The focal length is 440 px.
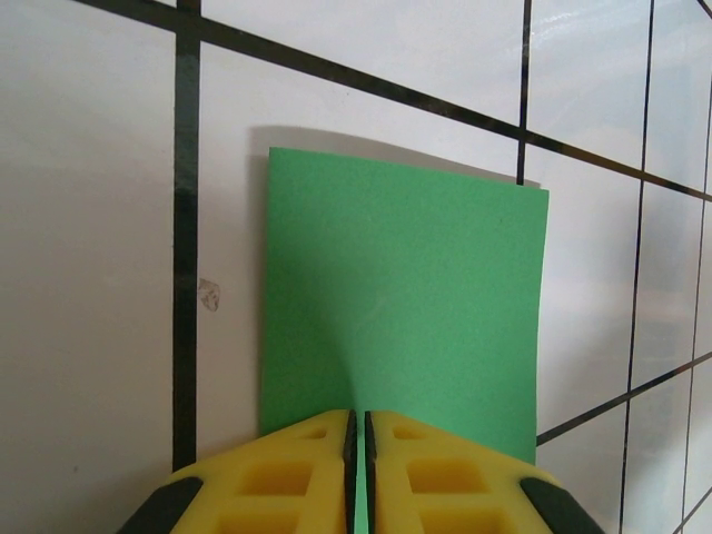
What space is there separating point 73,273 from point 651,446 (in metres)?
0.267

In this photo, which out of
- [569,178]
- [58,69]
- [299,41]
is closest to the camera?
[58,69]

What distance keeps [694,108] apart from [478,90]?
19.5cm

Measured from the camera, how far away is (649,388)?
21.8 centimetres

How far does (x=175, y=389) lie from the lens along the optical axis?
7.3 cm

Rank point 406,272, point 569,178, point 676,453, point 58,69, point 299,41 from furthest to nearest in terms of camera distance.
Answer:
point 676,453
point 569,178
point 406,272
point 299,41
point 58,69

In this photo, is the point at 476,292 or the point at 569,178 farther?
the point at 569,178

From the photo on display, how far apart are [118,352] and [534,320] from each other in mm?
120

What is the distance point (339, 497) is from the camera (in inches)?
2.39

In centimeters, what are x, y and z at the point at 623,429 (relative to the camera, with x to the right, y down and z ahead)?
(12.3, 7.3, 20.0)

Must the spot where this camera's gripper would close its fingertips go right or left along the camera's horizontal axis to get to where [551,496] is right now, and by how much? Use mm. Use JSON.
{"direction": "right", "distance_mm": 26}

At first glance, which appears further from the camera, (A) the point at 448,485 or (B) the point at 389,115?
(B) the point at 389,115

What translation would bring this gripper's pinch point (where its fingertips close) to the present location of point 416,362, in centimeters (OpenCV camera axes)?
(1.4, -1.1, 1.5)

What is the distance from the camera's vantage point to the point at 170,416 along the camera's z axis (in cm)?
7.3

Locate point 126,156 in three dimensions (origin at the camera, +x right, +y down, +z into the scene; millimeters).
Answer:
(-35, -17, 66)

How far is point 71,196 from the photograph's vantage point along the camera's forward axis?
2.45 inches

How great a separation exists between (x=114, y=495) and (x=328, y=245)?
5.6cm

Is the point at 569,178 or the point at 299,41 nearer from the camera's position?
the point at 299,41

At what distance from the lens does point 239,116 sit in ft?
0.253

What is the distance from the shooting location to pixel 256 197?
8.0cm

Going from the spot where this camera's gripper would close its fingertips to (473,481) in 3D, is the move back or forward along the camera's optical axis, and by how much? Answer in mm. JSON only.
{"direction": "back", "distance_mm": 26}

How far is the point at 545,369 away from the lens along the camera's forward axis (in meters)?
0.150

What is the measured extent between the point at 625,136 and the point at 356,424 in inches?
6.65

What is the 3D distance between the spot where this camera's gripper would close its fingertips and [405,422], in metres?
0.014

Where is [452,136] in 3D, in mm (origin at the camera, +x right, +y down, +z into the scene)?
(25, -34, 113)

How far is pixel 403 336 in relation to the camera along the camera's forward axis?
106 mm

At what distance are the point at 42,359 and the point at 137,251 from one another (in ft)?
0.065
